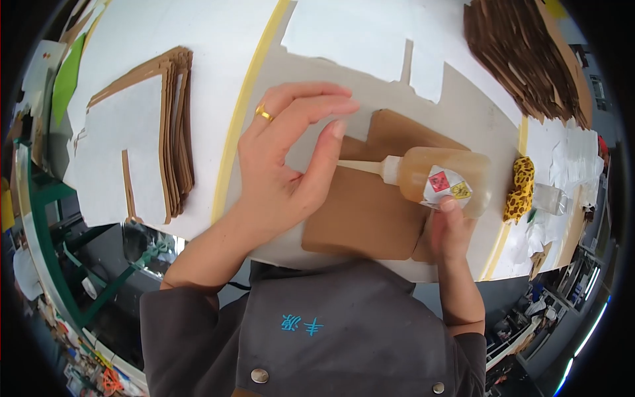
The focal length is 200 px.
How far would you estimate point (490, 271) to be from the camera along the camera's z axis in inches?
12.97

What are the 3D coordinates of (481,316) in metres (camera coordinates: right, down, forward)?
(0.299, 0.217, 0.217)

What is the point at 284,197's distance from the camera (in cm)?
13.8

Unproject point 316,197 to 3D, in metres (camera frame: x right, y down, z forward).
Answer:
(0.002, 0.002, 0.140)

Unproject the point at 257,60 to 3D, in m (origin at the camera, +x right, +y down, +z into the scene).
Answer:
(-0.069, -0.164, 0.204)

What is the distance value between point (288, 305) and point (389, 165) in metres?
0.170

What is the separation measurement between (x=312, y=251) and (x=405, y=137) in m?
0.190

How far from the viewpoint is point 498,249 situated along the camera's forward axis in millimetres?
320

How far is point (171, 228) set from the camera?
235 mm

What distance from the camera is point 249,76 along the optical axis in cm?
20.7

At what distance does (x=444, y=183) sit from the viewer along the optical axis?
151 millimetres

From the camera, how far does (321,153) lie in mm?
134

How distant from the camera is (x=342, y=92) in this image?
134mm

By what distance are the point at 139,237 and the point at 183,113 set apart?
520 millimetres

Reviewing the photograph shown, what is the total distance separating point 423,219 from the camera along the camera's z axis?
0.885ft
